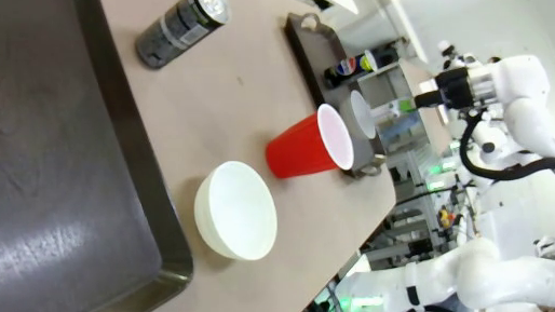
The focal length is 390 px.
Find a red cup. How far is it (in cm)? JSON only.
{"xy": [316, 144], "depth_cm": 51.8}
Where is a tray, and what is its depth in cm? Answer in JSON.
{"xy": [36, 227], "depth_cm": 29.0}
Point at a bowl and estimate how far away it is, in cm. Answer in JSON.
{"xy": [234, 213], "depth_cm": 42.9}
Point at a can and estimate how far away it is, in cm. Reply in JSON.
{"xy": [199, 13], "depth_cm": 37.3}
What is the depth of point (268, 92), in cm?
65.4
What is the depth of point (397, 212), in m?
2.534
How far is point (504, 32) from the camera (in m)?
3.803
